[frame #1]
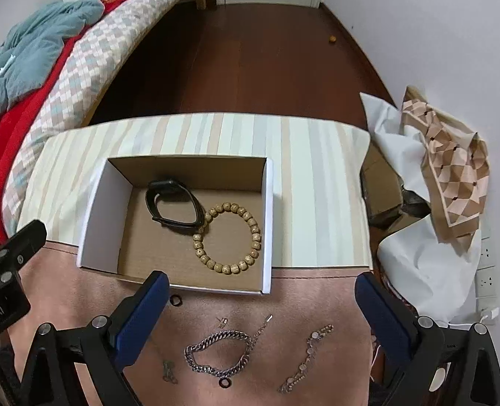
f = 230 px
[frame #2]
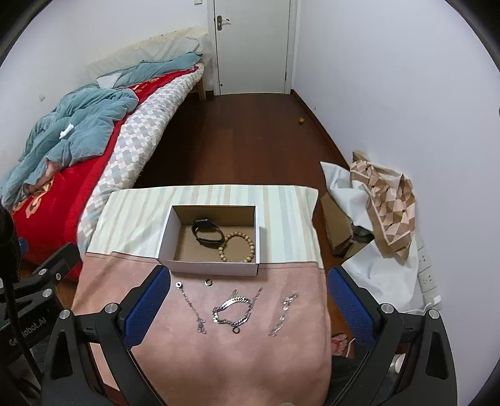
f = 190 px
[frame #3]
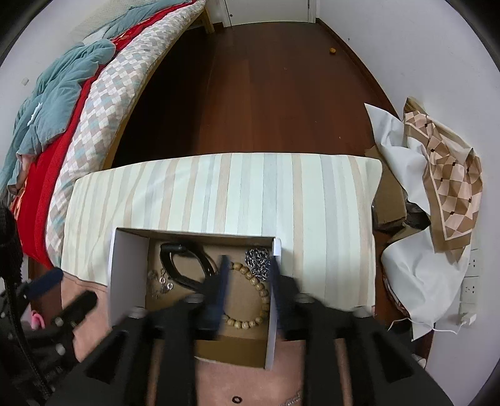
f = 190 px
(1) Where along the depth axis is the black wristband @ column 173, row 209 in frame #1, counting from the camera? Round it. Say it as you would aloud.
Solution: Twenty-six centimetres
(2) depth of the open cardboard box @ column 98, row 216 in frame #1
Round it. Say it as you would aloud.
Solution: Twenty centimetres
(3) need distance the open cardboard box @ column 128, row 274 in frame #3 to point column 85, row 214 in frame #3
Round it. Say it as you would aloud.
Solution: Twenty-one centimetres
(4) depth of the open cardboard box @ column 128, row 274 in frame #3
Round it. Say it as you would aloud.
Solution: Nineteen centimetres
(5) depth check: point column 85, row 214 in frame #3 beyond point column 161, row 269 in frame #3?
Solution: Yes
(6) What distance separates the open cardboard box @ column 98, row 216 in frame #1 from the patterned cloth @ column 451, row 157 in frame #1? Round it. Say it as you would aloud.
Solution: Seventy-eight centimetres
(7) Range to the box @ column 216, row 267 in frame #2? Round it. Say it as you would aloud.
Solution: Thirty-two centimetres
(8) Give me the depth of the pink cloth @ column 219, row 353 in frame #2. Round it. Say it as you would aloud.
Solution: Twenty-seven centimetres
